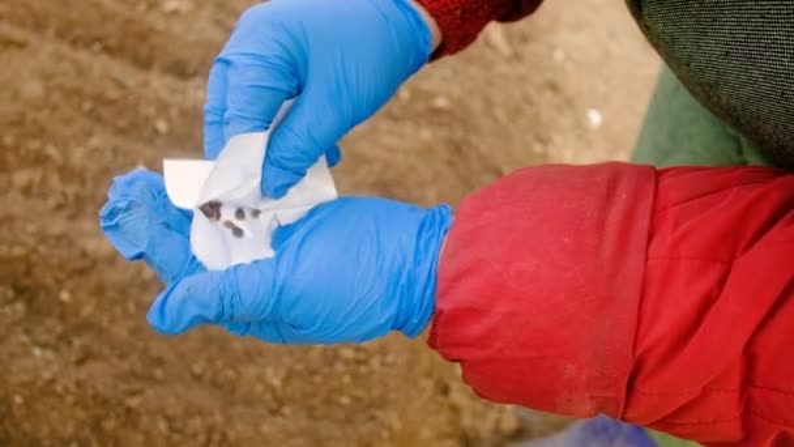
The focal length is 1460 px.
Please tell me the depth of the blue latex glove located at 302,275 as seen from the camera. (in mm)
The blue latex glove located at 302,275 sits about 817mm away.

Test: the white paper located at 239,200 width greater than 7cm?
yes

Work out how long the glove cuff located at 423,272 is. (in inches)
I'd put the glove cuff located at 423,272 at 3.0in.

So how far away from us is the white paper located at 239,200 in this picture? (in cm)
That's 83.9cm.

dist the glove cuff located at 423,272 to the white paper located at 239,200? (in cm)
They're about 11.4cm apart.

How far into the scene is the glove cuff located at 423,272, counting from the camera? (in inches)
Roughly 32.2in from the viewpoint.

